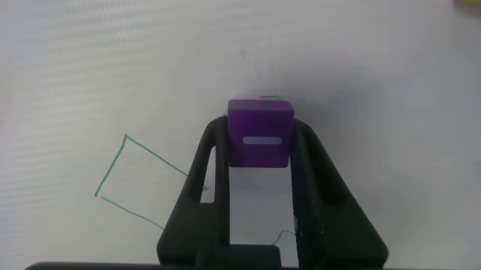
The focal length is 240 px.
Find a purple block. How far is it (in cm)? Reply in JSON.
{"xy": [259, 118], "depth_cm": 10.7}
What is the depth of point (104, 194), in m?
0.140
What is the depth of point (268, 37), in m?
0.109
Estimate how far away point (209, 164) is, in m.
0.135
